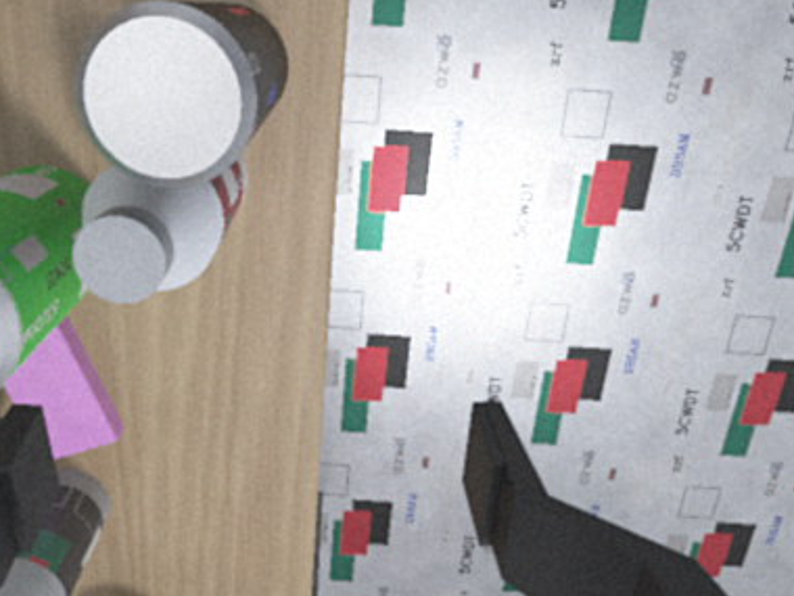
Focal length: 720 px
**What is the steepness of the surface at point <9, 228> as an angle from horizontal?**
90 deg.

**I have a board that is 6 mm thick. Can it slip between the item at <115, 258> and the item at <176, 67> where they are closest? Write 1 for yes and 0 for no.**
0

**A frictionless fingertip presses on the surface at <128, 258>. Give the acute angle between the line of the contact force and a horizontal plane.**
90 deg.

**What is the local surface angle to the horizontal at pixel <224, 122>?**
0 deg.

